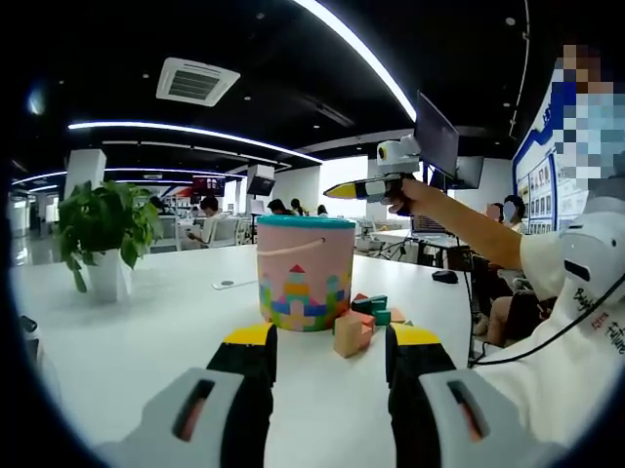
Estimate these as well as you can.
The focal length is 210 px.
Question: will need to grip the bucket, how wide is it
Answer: About 17.2 centimeters

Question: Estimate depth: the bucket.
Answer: About 32.7 centimeters

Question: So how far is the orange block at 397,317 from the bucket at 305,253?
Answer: About 23.3 centimeters

